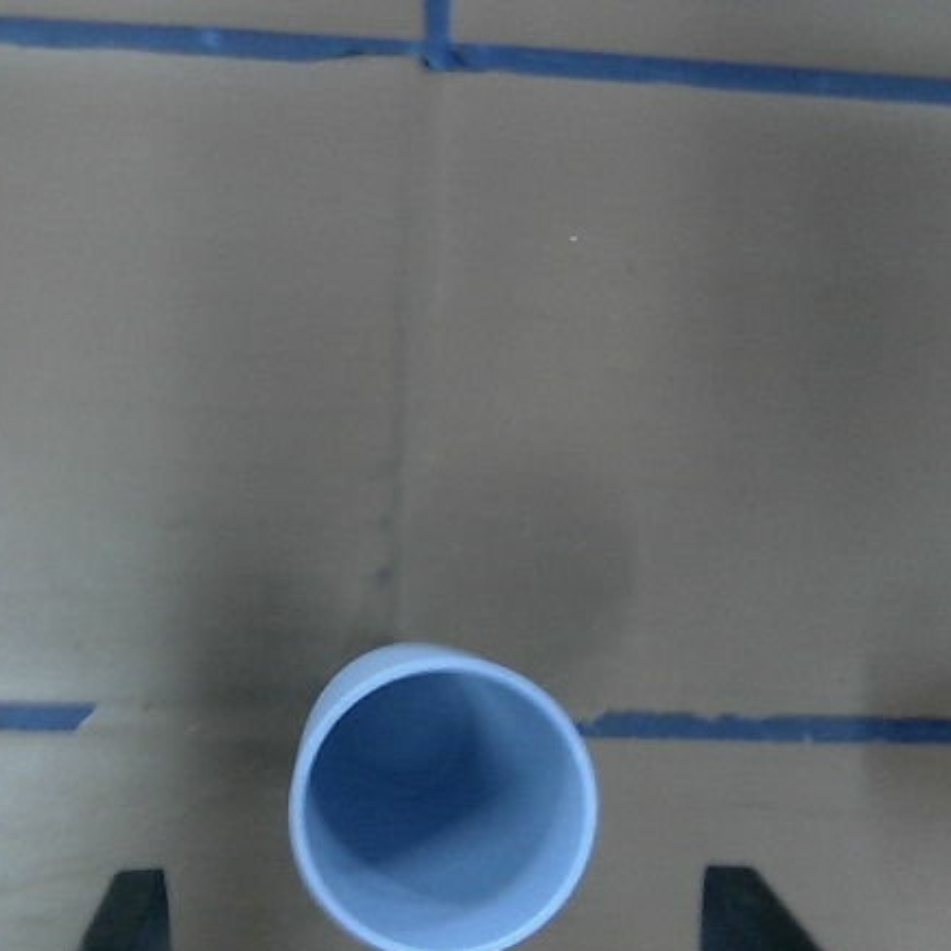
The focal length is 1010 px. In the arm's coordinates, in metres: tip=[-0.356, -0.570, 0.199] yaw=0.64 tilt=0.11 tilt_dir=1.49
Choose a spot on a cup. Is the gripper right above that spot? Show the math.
Cup: at (442, 785)
Spot straight below the gripper: (360, 674)
Offset right in the image: about 0.029 m
Offset up in the image: about -0.040 m
Image right, in the arm's axes = (cos(yaw), sin(yaw)) = (cos(0.64), sin(0.64)) = (0.802, 0.597)
Image up, in the arm's axes = (-sin(yaw), cos(yaw)) = (-0.597, 0.802)
Move = offset right * image right + offset up * image up = 0.029 * (0.802, 0.597) + (-0.040) * (-0.597, 0.802) = (0.047, -0.015) m
Target = tip + move = (-0.356, -0.570) + (0.047, -0.015) = (-0.309, -0.585) m
Distance to move = sqrt(0.047^2 + (-0.015)^2) = 0.049 m
Lined up (within 0.02 m)? 0.049 >= 0.02, so no
